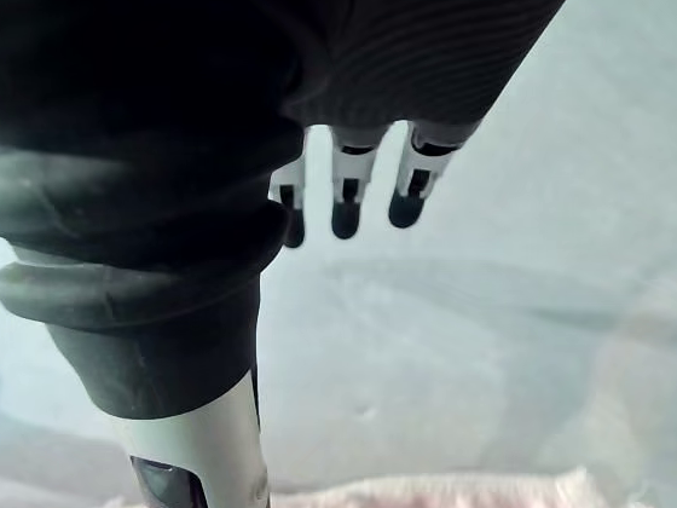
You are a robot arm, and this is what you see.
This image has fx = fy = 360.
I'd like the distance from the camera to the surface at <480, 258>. The depth is 9.1 inches.
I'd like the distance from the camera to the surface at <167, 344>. The depth is 2.3 inches.
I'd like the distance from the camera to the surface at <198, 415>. The depth is 2.6 inches.
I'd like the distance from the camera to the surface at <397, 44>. The depth is 2.5 inches.
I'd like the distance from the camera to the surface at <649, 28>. The depth is 11.5 inches.
